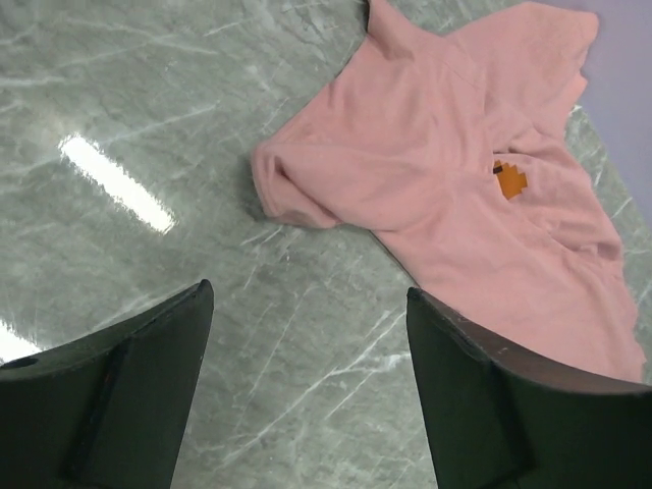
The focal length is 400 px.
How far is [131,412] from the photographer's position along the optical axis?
0.089 meters

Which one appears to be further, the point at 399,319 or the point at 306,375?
the point at 399,319

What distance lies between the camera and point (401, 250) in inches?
14.60

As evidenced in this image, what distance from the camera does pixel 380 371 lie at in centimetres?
36.0

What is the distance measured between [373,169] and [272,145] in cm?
9.9

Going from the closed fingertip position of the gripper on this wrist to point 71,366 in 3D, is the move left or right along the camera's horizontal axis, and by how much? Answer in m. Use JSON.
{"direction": "left", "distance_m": 0.041}

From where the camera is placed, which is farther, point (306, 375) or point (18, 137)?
point (306, 375)

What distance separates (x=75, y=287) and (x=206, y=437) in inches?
5.38

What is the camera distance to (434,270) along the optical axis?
15.38 inches

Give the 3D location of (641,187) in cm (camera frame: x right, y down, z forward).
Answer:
(46.8, -8.7, 58.2)

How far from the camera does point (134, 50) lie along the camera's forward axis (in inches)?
10.36

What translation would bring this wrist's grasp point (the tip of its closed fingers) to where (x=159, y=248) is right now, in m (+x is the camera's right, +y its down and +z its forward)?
(-0.106, -0.017, 0.120)

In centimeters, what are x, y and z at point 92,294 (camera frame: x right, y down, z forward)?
(-14.7, 3.0, 25.0)

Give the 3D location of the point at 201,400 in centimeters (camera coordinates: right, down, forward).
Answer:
(-8.8, 10.9, 28.2)

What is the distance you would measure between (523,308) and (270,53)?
1.262 feet

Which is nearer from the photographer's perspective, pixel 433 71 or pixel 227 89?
pixel 227 89

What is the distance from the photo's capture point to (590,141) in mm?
544

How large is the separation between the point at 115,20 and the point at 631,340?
0.741 m

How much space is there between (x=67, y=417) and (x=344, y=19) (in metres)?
0.365

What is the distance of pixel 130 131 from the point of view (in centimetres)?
26.1

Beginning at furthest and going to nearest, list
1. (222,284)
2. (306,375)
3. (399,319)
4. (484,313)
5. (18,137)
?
(484,313)
(399,319)
(306,375)
(222,284)
(18,137)

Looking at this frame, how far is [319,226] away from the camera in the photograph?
1.020 ft

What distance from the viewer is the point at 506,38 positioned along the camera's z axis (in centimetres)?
45.3

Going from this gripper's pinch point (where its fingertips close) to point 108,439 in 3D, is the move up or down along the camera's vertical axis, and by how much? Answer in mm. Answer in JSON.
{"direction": "down", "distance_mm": 21}

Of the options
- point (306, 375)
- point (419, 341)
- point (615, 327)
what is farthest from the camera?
point (615, 327)

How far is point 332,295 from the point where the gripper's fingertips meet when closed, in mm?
188

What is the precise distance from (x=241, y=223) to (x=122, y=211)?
0.081m
